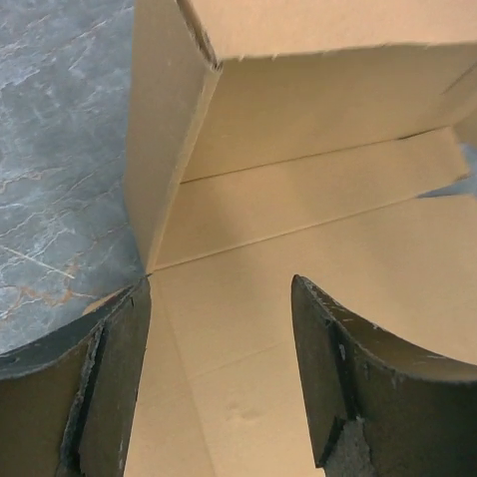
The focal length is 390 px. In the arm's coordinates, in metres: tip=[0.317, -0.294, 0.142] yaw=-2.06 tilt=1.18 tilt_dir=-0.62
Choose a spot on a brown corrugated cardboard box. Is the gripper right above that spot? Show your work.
Brown corrugated cardboard box: pixel (227, 200)
Going straight down, the gripper lands at: (166, 318)
Error right in the image ≈ 0.042 m
Error up in the image ≈ 0.091 m
Image right, in the arm's axes = (cos(yaw), sin(yaw)) = (cos(-2.06), sin(-2.06)) = (-0.470, -0.883)
Image up, in the arm's axes = (-sin(yaw), cos(yaw)) = (0.883, -0.470)
Move = error right × image right + error up × image up = 0.042 × (-0.470, -0.883) + 0.091 × (0.883, -0.470) = (0.061, -0.080) m
New position = tip + move = (0.317, -0.294) + (0.061, -0.080) = (0.378, -0.374) m
Length of the move = √(0.061² + (-0.080)²) = 0.101 m
Lined up (within 0.02 m)? 0.101 ≥ 0.02, so no
